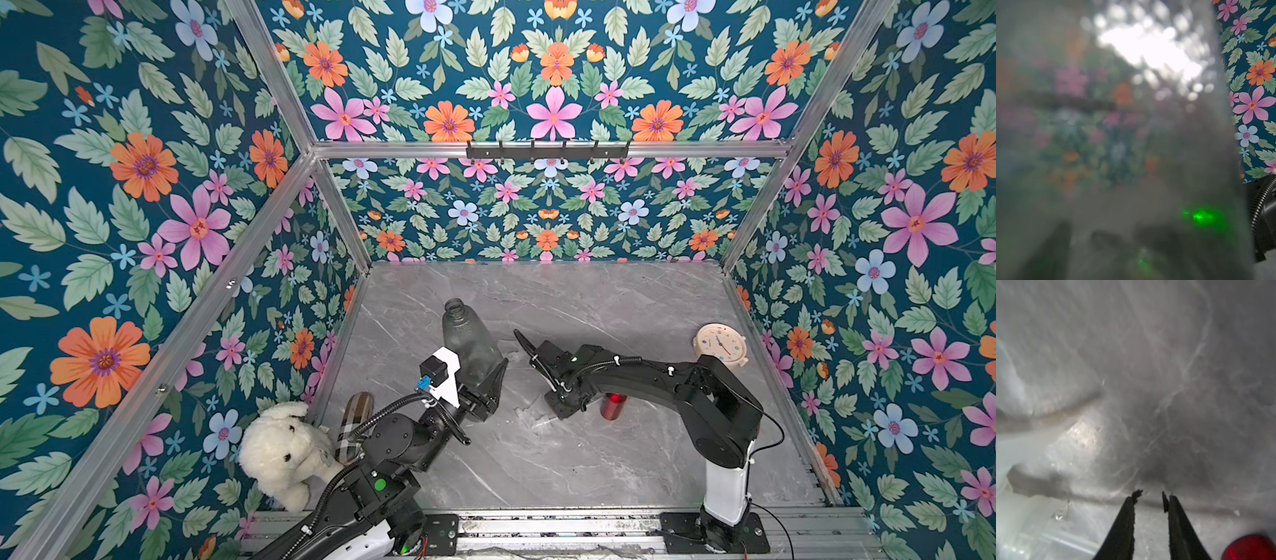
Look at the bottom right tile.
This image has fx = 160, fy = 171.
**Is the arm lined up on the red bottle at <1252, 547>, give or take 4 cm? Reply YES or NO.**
NO

